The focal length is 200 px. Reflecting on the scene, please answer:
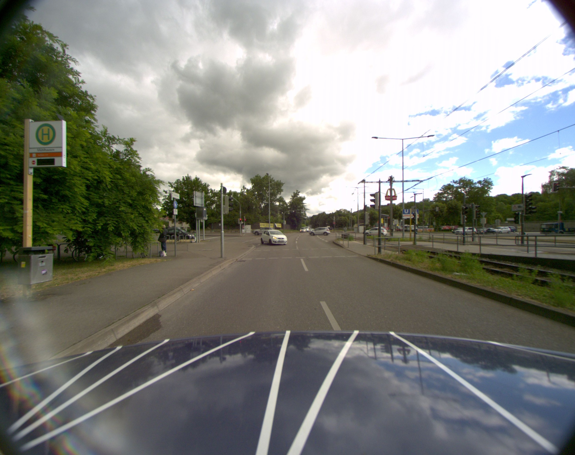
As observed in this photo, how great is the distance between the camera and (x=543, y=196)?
141ft

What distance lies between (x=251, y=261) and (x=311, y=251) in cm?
520

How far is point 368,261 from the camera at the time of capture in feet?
32.6

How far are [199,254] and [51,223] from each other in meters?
8.24

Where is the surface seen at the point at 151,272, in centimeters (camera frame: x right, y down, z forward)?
(-480, 150, 704)

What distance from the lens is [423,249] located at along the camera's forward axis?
14.2 meters

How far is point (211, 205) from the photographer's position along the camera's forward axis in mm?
52774

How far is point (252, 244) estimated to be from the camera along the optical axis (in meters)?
22.0

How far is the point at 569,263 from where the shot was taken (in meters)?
7.48

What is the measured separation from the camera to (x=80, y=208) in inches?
257

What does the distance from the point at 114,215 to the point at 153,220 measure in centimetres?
173

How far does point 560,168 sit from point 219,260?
2681 inches

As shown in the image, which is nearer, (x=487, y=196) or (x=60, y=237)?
(x=60, y=237)

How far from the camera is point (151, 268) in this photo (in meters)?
7.81

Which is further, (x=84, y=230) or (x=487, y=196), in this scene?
(x=487, y=196)

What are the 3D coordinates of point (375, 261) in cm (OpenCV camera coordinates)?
(399, 145, 923)

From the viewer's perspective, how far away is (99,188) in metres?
7.27

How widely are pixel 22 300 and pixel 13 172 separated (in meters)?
2.79

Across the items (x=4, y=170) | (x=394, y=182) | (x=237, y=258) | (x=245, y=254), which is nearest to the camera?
(x=4, y=170)

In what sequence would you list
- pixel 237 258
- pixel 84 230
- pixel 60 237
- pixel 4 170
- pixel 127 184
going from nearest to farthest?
pixel 4 170
pixel 60 237
pixel 84 230
pixel 127 184
pixel 237 258

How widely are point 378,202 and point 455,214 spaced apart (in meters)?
66.6

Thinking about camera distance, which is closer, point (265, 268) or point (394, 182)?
point (265, 268)

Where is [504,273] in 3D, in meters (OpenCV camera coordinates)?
(8.08, 1.62, 7.55)
